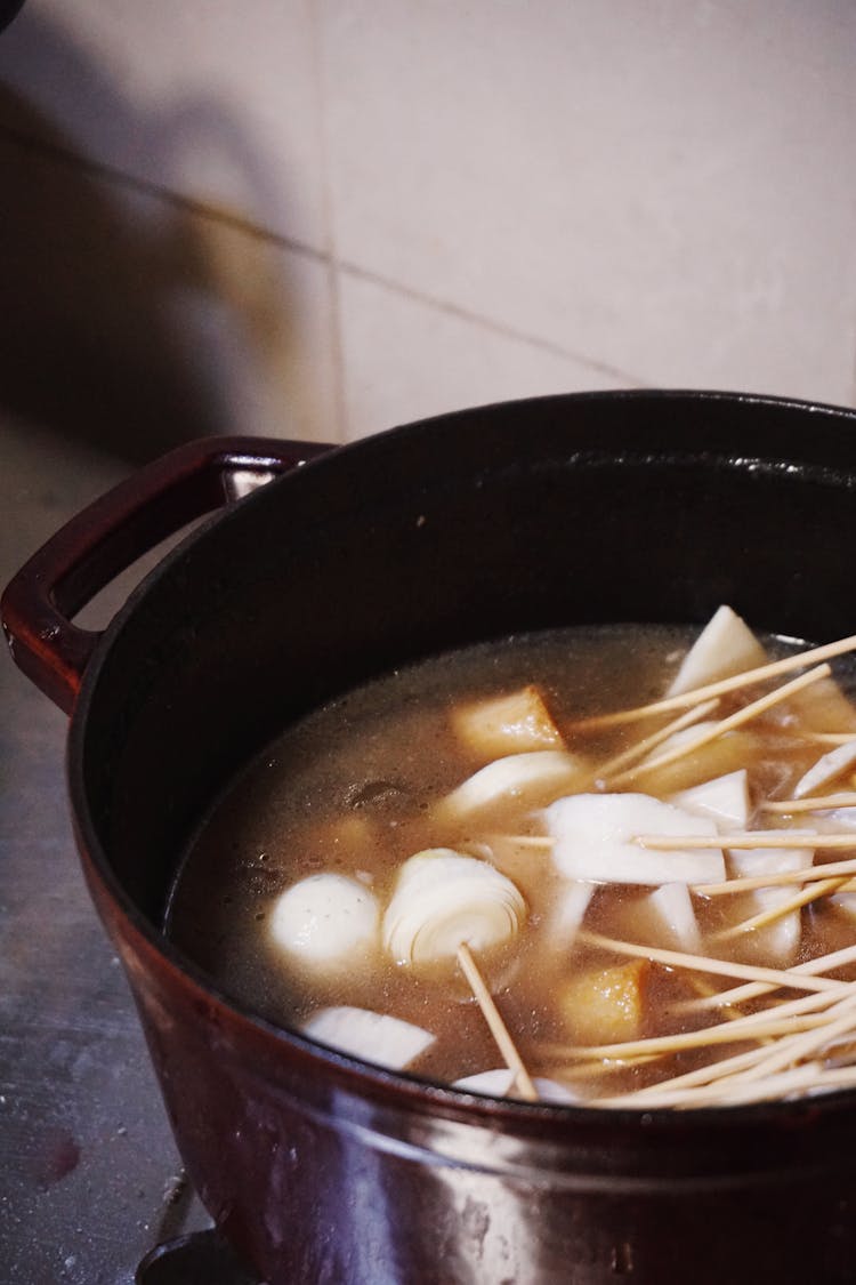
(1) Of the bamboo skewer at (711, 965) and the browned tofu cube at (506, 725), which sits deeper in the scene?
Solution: browned tofu cube
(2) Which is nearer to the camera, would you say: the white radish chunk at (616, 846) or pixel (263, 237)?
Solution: white radish chunk at (616, 846)
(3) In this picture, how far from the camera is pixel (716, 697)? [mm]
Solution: 736
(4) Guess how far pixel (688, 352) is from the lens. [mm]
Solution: 790
